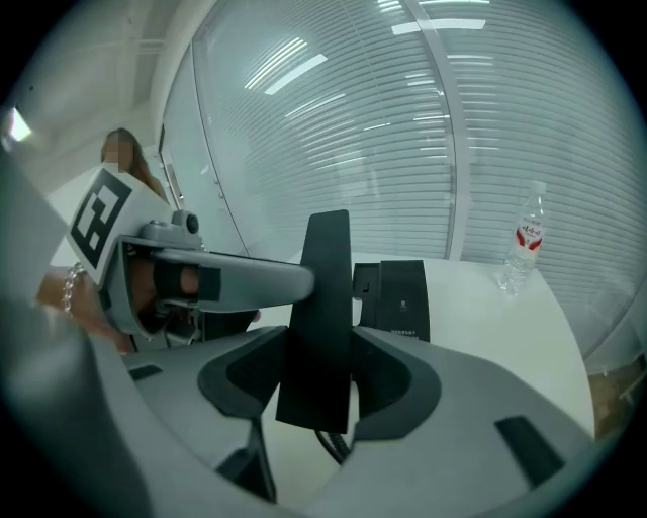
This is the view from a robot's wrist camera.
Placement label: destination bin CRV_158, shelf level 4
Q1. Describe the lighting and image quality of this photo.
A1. The room is evenly lit, and the image is a slightly soft fisheye view with dark corners.

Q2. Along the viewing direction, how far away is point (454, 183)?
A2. approximately 11.0 in

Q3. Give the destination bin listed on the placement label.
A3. Bin CRV_158

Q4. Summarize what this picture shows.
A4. A fisheye view shows gripper jaws around a flat black object over a white table with a black box and a plastic bottle, while a person stands at the left beside another device bearing a black-and-white marker.

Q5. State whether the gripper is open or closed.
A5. The gripper is closed on a flat black object.

